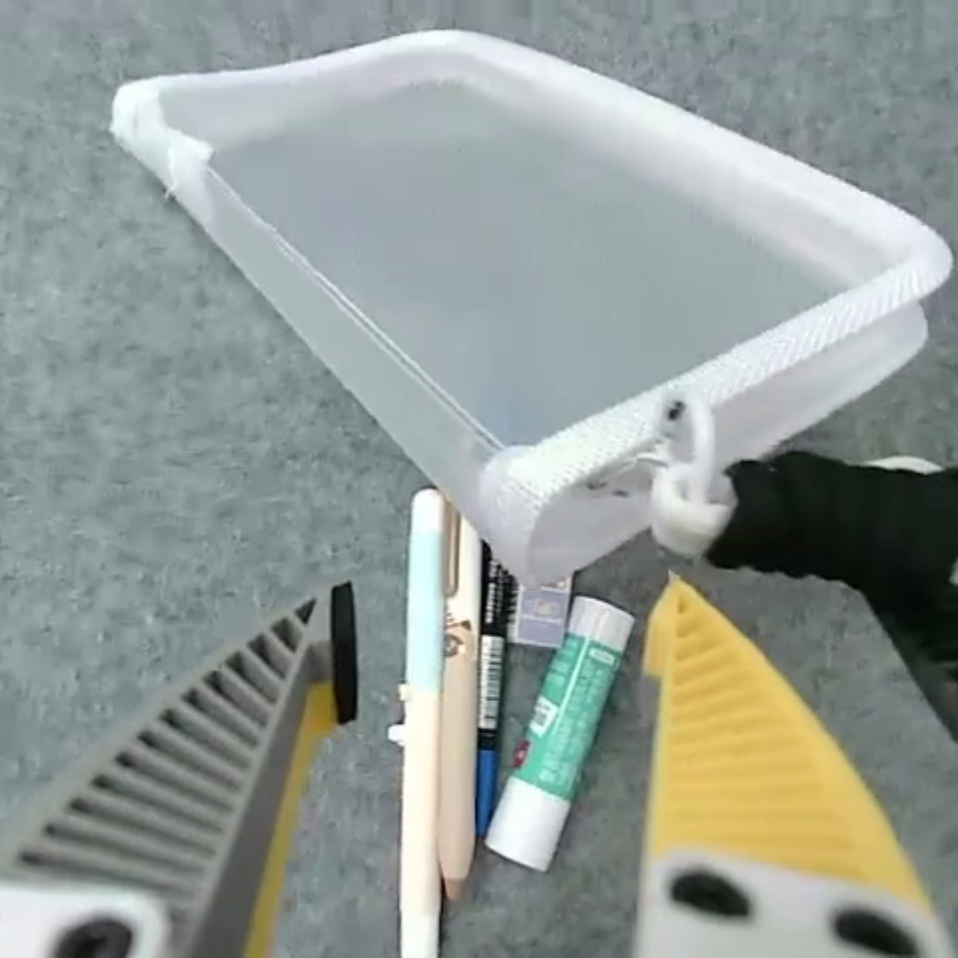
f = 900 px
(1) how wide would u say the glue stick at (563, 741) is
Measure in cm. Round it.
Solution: 2 cm.
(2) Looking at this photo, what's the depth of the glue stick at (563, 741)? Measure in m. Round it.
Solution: 0.27 m.
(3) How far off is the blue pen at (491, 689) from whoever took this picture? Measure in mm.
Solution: 279 mm.
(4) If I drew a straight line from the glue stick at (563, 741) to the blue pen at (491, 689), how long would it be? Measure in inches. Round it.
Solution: 1 in.
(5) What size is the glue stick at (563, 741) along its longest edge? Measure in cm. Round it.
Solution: 8 cm.
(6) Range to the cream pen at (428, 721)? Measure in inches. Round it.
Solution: 11 in.
